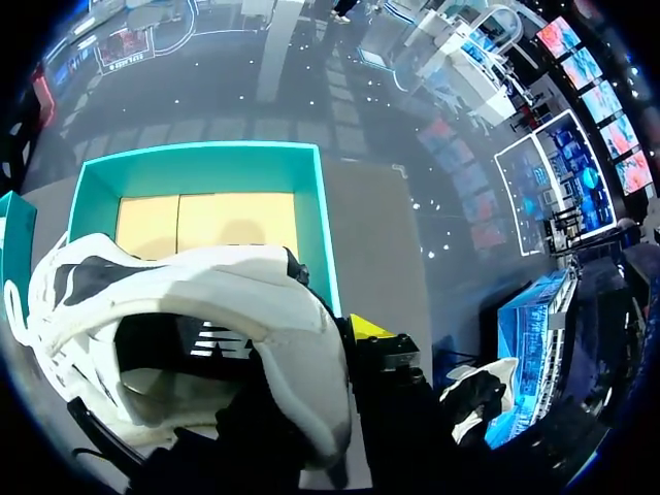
the spot at pixel (x=352, y=287) camera range (centimetres):
39.5
the spot at pixel (x=258, y=159) distance to camera (centimetres):
27.0
the spot at pixel (x=179, y=212) distance from lens (centimetres):
30.5
range delta the spot at pixel (x=483, y=374) minus the spot at pixel (x=375, y=261) (centimetres):
42.3
camera-to-spot at pixel (x=191, y=152) distance (centimetres):
21.8
the spot at pixel (x=212, y=187) distance to camera (centimetres):
31.4
the spot at pixel (x=375, y=261) to the spot at pixel (x=258, y=159) dist (centimetres):
28.4
